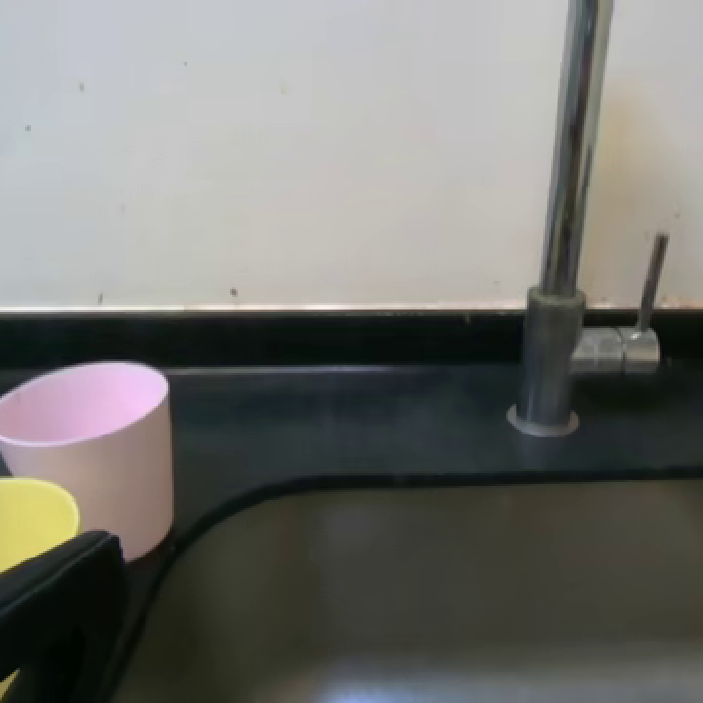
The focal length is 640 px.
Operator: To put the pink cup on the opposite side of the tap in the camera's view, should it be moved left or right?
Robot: right
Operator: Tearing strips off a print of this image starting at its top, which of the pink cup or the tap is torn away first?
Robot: the tap
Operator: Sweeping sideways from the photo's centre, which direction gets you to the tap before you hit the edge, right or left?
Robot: right
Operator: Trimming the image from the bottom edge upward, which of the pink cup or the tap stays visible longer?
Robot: the tap
